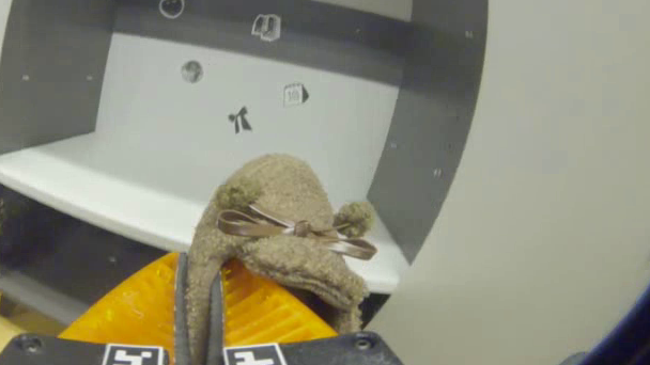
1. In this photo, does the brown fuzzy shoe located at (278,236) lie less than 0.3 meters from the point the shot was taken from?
yes
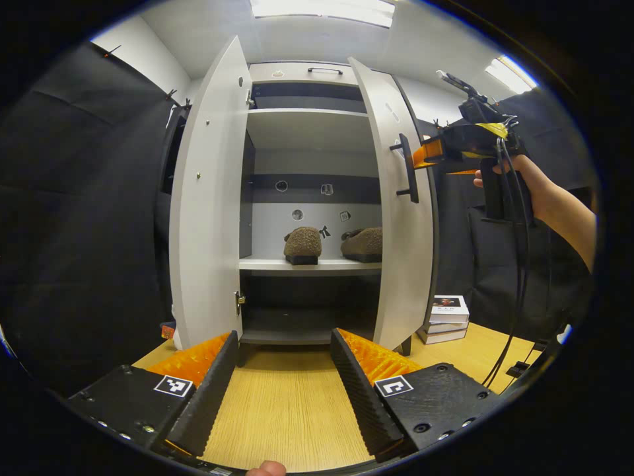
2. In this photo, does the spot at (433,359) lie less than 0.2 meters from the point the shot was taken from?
no
